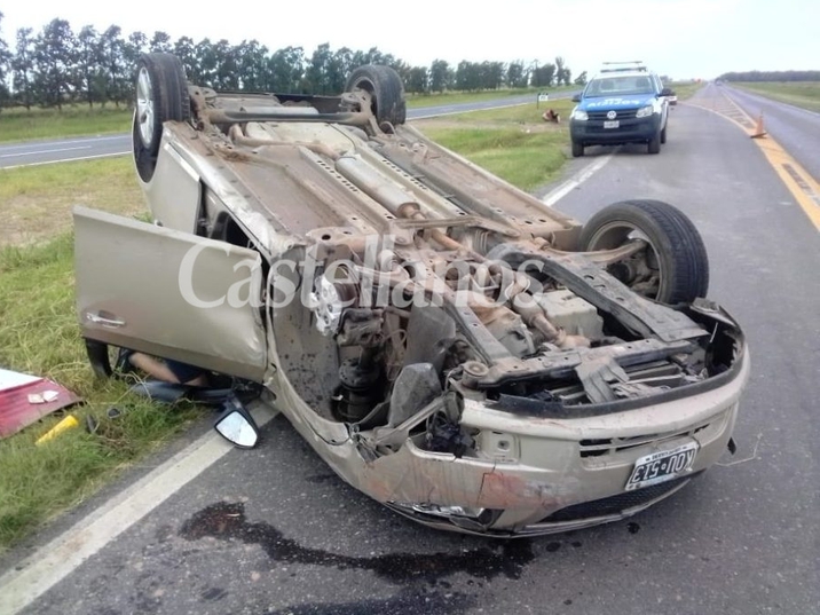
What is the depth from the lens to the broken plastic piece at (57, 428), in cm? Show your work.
Opposite edges: (35, 442), (77, 418)
Physical span across the line of sight ~ 22.8 cm
Span in the image = sqrt((77 - 35)**2 + (442 - 418)**2) = 48 px
Focal length ~ 730 px
Depth = focal length * physical span / span in the image = 730 * 22.8 / 48 = 346.8 cm
